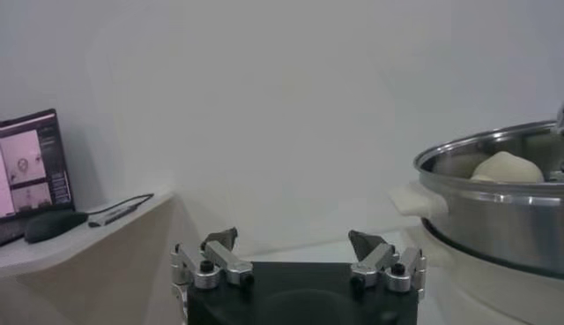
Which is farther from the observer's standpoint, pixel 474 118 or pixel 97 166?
pixel 97 166

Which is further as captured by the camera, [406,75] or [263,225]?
[263,225]

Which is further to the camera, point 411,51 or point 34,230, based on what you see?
point 411,51

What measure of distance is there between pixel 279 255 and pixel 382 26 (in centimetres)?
56.6

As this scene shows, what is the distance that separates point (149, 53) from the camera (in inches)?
27.37

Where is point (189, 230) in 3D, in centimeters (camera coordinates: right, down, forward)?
(-24.7, 17.5, 75.7)

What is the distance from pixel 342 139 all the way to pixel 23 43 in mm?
848

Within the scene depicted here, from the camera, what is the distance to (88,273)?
2.721 ft

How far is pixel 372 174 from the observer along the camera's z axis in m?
0.667

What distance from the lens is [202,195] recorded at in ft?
2.412

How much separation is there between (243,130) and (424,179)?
45.7 cm

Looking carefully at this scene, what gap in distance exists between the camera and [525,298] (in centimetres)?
24.1

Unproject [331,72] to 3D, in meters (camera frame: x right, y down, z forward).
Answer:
(0.107, -0.201, 0.643)

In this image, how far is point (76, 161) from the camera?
773 mm

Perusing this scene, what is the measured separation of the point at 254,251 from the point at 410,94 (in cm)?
52.3

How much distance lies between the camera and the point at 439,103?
62.1 cm

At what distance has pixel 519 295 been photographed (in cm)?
24.5

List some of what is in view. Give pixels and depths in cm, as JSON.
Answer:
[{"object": "steamer wall", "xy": [493, 213], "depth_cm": 24.1}]
